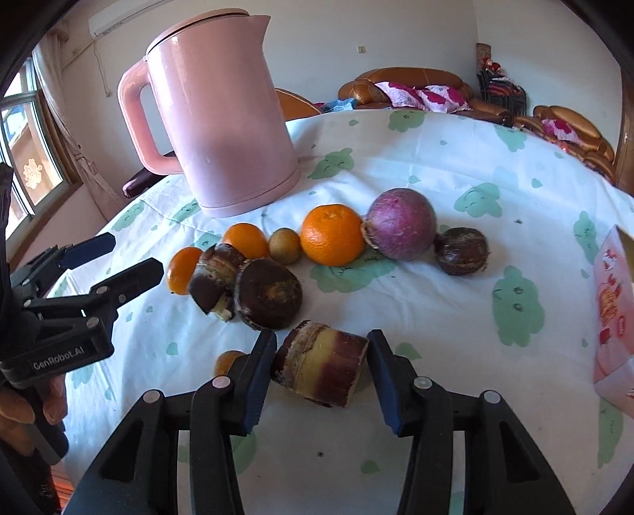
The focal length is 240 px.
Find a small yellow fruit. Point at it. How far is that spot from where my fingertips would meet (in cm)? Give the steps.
Where the fingertips would meet: pixel (321, 340), depth: about 12.9 cm
Small yellow fruit: pixel (285, 247), depth: about 17.2 cm
Forward = object depth - fingertip depth = 17.2 - 12.9 = 4.3 cm
Right of the fingertips: about -2.6 cm
Down from the fingertips: about -5.4 cm
Total distance = sqrt(forward^2 + right^2 + down^2) = sqrt(4.3^2 + (-2.6)^2 + (-5.4)^2) = 7.4 cm
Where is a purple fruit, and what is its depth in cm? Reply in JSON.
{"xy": [399, 222], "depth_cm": 13.9}
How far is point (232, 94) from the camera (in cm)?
17.1
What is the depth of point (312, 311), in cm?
15.1
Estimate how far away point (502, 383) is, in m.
0.093
